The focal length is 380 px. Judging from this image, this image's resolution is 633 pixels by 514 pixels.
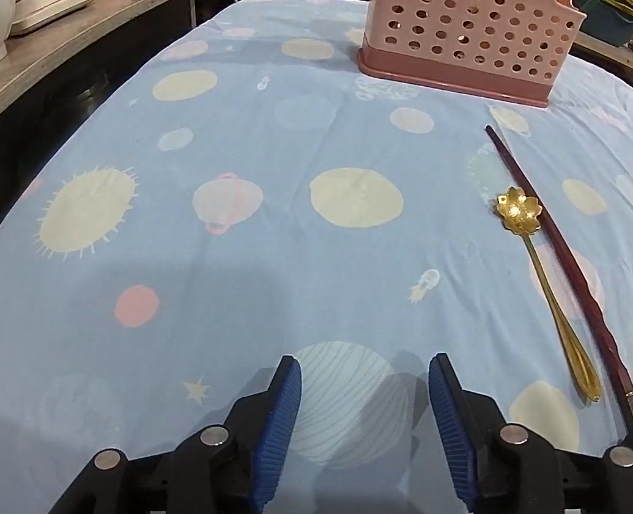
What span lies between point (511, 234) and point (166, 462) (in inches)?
7.00

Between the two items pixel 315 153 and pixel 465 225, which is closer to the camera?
pixel 465 225

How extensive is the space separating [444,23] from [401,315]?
0.234 metres

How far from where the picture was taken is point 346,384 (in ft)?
0.406

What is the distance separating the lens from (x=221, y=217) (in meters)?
0.171

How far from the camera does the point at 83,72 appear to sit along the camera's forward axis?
0.452 meters

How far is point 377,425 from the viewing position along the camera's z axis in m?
0.115

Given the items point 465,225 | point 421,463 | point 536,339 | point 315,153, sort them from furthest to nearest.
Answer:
point 315,153, point 465,225, point 536,339, point 421,463

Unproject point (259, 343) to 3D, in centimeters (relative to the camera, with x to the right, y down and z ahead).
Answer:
(-2.1, 3.1, 13.3)

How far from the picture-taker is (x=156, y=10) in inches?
18.49

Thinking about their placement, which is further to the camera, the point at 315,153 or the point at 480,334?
the point at 315,153

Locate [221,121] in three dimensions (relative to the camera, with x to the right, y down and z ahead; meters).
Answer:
(-0.062, -0.086, 0.224)

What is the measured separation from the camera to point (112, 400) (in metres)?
0.115

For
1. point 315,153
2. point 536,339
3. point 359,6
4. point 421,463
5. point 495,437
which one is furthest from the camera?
point 359,6

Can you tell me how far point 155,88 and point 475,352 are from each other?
284 millimetres

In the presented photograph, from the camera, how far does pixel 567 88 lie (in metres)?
0.328

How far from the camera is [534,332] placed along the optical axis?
0.137 m

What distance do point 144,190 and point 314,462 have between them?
15.4 cm

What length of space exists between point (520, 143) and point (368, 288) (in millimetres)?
175

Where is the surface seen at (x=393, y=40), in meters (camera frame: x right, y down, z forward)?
(0.056, -0.174, 0.260)

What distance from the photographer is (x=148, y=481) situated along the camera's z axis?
0.219 feet

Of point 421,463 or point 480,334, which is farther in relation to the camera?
point 480,334

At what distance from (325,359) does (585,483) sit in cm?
9.3
